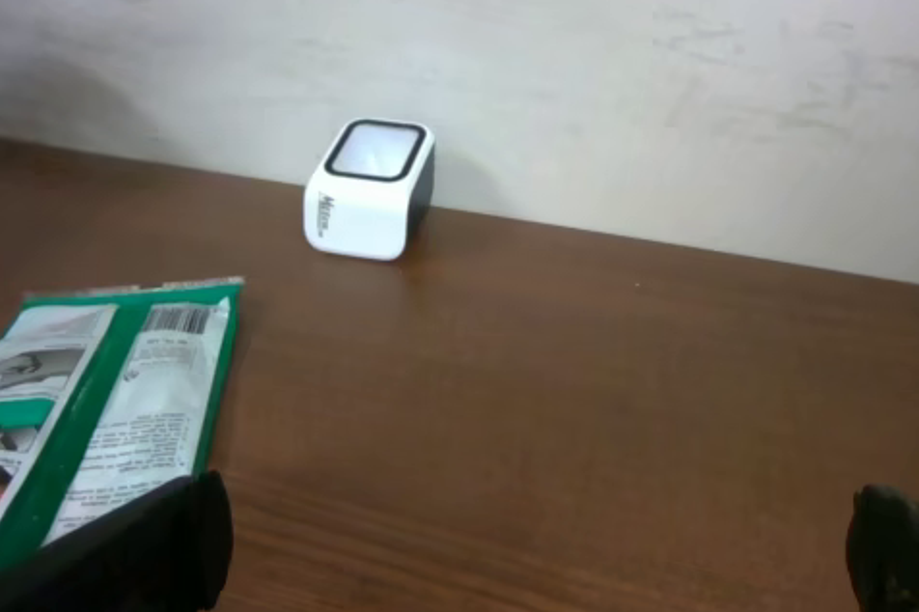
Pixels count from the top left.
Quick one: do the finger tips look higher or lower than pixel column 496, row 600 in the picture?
higher
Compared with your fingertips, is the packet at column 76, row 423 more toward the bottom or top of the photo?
top
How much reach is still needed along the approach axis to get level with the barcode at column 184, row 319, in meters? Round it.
0.29 m
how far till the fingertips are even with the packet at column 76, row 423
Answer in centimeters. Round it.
19 cm
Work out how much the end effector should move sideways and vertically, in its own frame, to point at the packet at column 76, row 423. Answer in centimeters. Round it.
left by 23 cm; down by 12 cm
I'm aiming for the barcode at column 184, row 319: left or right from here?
left
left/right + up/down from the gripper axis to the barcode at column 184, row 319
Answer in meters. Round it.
left by 0.22 m; down by 0.12 m
